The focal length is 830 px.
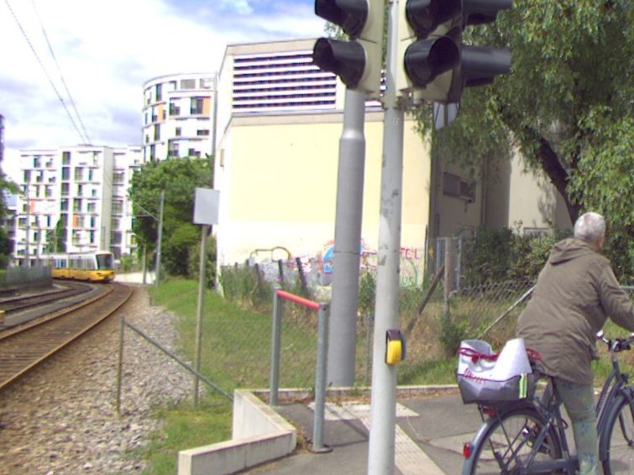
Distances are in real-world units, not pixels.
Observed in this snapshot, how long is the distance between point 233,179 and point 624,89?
58.4 ft

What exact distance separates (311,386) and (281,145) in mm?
25335

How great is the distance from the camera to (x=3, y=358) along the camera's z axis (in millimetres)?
16285

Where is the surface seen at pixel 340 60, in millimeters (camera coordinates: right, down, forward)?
(151, -967, 4780)

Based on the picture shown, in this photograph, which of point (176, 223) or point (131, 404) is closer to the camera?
point (131, 404)

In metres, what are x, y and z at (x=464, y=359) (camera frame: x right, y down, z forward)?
(0.77, 0.61, 4.22)

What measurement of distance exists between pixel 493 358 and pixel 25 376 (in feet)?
33.3

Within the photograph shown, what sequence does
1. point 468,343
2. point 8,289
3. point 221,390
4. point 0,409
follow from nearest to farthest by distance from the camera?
point 468,343 → point 0,409 → point 221,390 → point 8,289

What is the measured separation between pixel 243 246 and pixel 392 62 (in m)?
29.0

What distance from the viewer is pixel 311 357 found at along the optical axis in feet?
42.4

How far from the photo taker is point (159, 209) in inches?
2628

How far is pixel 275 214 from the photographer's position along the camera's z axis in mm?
32929

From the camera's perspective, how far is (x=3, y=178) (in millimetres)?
72519

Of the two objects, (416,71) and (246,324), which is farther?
(246,324)

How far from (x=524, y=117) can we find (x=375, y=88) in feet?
61.1

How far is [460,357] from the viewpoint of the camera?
165 inches

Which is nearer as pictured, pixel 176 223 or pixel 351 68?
pixel 351 68

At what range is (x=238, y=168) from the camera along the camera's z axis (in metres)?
34.0

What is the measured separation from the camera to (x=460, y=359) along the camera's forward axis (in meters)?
4.20

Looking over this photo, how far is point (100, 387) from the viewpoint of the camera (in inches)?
461

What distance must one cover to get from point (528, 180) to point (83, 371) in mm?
24360

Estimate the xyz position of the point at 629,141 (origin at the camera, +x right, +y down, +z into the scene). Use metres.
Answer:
(7.47, -2.23, 19.17)

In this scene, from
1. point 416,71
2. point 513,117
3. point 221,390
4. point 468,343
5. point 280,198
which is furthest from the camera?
point 280,198
